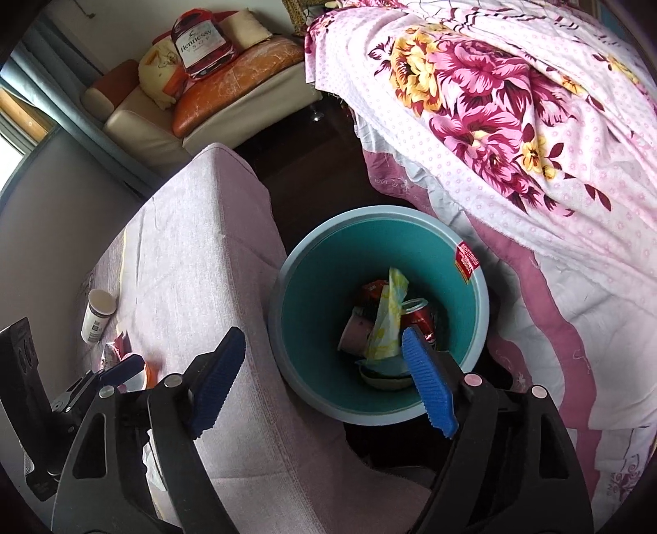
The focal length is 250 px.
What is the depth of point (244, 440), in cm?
17.5
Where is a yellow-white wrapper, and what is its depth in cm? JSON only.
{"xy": [388, 325], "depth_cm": 35.0}
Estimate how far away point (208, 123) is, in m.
0.842
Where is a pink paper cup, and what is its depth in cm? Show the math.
Location: (355, 333)
Edge pixels: (349, 354), (362, 317)
Size in the image = √((362 − 349)² + (354 − 317)²) = 39 px
Physical size ≈ 6.2 cm
Distance from the camera = focal length × physical size / size in the image = 250 × 6.2 / 39 = 39.7 cm
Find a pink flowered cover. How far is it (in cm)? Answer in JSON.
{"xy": [513, 123], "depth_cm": 13.9}
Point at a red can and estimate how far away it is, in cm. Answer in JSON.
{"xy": [421, 318], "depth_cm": 34.1}
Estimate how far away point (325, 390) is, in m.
0.253
